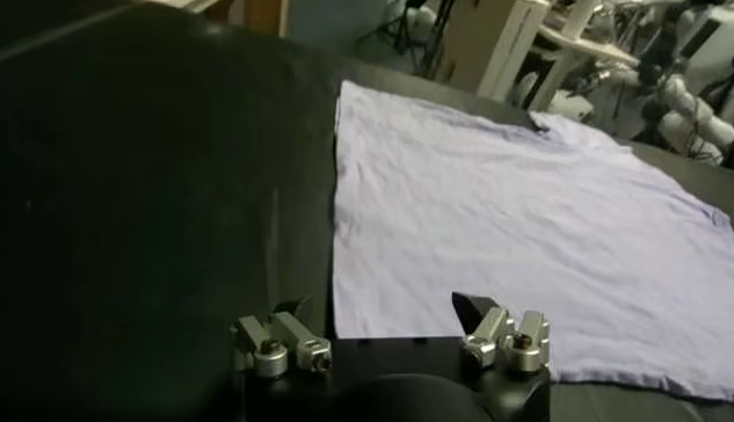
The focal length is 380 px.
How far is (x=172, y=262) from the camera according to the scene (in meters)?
0.260

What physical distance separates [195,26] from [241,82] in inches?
6.87

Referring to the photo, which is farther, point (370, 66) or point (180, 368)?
point (370, 66)

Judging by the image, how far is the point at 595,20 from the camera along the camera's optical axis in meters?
2.343

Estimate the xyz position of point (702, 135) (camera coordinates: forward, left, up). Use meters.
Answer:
(1.622, -1.450, 0.328)

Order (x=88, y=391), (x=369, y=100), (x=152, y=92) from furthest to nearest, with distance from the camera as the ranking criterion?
1. (x=369, y=100)
2. (x=152, y=92)
3. (x=88, y=391)

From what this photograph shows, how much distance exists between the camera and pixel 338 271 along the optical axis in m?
0.292

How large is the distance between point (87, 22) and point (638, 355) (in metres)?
0.702

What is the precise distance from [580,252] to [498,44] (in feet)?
3.508

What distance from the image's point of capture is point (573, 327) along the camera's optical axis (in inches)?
12.15

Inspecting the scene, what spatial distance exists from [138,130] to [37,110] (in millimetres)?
83

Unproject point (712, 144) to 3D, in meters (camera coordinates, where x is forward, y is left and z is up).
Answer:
(1.660, -1.530, 0.295)

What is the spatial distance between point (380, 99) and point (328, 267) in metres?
0.322

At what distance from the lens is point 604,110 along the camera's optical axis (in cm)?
359.6

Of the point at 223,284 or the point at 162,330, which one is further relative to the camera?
the point at 223,284

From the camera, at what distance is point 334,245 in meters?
0.312

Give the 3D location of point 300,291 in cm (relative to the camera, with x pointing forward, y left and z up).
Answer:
(27.0, 4.7, -5.7)

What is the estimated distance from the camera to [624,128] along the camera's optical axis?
11.114ft

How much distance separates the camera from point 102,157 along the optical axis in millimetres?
316

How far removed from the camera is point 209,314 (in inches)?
9.43

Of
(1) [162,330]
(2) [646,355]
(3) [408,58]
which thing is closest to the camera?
(1) [162,330]

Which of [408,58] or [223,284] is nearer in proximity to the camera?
[223,284]

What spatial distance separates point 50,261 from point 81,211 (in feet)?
0.153
